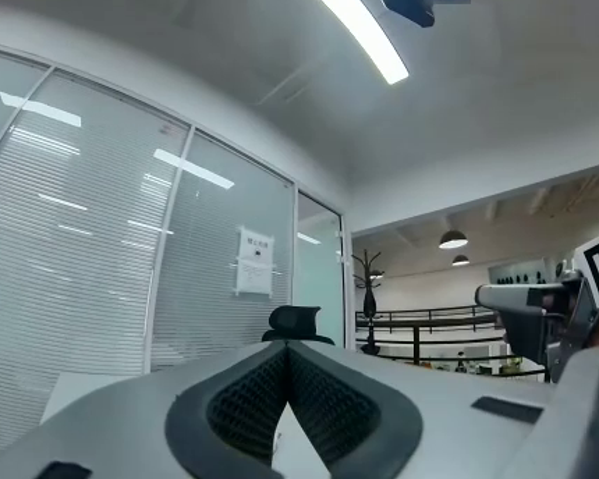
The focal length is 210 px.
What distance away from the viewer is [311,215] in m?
2.257

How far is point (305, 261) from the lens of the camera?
2020 millimetres

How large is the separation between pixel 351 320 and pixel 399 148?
2.323m

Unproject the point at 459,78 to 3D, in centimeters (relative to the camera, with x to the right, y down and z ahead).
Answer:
(198.8, -197.2, 188.0)

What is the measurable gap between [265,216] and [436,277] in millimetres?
6520

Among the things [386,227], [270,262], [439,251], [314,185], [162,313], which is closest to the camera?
[162,313]

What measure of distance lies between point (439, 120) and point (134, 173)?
3.277 meters

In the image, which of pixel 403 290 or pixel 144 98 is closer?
pixel 144 98

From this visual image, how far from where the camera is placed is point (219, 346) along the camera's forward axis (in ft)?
3.875

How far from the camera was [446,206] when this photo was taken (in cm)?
204.1

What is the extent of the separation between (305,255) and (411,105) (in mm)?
2419

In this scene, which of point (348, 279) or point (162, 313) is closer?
point (162, 313)

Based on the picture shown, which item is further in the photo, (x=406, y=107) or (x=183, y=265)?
(x=406, y=107)

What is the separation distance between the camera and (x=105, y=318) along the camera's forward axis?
75.5 centimetres

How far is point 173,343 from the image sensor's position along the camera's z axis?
98.3cm

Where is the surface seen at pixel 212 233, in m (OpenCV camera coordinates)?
(-0.569, -0.041, 1.309)

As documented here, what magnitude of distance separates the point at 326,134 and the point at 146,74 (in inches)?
90.62

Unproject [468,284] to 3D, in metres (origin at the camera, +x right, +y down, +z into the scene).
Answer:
(5.203, 1.377, 5.473)

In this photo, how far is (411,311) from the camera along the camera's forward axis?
243.04 inches

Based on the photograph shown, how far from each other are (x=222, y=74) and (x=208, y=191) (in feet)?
4.091

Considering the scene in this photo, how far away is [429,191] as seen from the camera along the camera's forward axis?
2209 millimetres

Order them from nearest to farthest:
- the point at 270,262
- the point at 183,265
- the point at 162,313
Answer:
the point at 162,313, the point at 183,265, the point at 270,262

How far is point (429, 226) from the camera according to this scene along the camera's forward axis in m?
5.525
